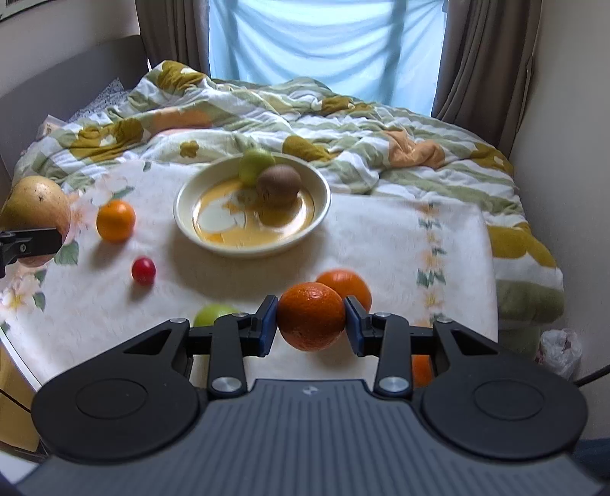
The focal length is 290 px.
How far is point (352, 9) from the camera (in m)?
1.090
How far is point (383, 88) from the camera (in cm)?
134.6
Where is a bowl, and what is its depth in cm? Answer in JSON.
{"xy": [223, 169], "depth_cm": 40.5}
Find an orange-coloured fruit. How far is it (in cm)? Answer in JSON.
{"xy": [310, 310], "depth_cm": 11.9}
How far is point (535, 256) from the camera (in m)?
0.434
